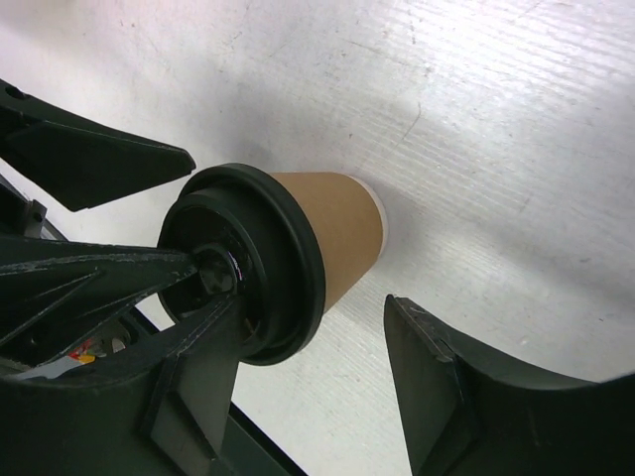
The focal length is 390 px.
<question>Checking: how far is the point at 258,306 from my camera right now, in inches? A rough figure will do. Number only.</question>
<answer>6</answer>
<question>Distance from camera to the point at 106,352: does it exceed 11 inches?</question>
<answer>Yes.</answer>
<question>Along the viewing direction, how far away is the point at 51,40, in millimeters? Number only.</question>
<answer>380</answer>
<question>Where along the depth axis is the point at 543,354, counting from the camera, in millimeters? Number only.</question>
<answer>195</answer>
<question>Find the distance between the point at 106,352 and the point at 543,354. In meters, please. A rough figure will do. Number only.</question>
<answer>0.46</answer>
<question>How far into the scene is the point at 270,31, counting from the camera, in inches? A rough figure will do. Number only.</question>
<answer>9</answer>
